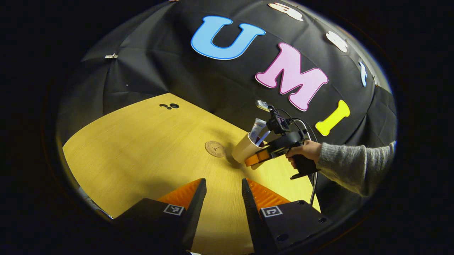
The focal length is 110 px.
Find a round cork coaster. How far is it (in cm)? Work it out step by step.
Pixel: (215, 148)
Edges: (205, 143), (225, 153)
Size in pixels = √((225 − 205)² + (153 − 143)²) = 22 px
Real size ≈ 9.5 cm
Distance = focal length × real size / size in pixels = 110 × 9.5 / 22 = 47.5 cm
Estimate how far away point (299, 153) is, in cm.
24.6
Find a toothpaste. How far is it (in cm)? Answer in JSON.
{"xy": [260, 124], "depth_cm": 34.7}
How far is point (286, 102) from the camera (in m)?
0.549
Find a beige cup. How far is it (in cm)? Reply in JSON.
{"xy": [245, 149], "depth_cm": 35.3}
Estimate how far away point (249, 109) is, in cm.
63.9
